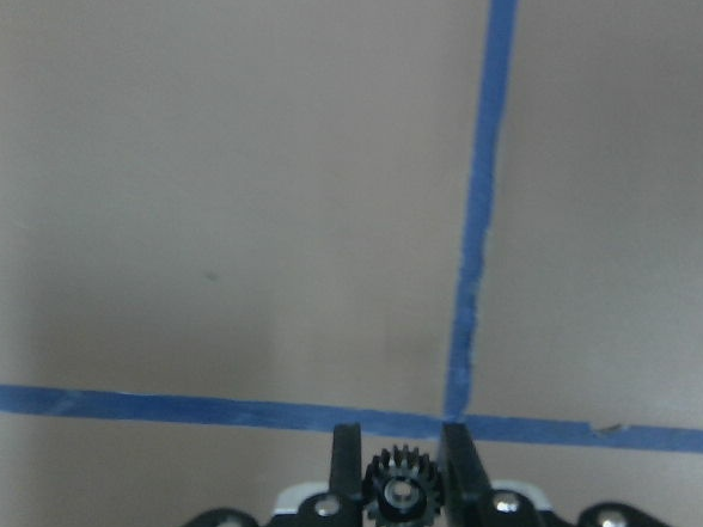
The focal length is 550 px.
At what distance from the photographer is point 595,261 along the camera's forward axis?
0.209 meters

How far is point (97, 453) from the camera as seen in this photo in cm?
19.8

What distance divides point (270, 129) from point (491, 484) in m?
0.131

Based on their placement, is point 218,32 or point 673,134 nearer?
point 218,32

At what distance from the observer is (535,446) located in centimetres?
21.5

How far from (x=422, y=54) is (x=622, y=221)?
9.7cm

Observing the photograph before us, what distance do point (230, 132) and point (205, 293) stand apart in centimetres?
5.7

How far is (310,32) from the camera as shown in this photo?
0.188 m

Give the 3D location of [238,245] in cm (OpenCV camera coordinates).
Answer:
(-4.0, -0.6, 19.4)

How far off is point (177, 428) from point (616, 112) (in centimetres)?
19.7

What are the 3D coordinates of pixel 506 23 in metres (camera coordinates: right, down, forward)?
(0.055, -0.085, 0.194)

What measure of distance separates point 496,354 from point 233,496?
111 millimetres

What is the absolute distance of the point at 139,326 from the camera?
0.194 m

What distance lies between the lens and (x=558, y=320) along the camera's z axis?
0.210m

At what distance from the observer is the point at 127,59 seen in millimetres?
183

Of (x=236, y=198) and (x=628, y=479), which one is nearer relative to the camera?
(x=236, y=198)

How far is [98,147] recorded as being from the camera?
0.186 meters

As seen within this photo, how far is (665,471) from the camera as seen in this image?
22.2 cm

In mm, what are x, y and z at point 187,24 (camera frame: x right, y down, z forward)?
(-55, -79, 184)

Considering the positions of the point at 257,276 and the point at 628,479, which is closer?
the point at 257,276

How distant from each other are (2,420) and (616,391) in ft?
0.740
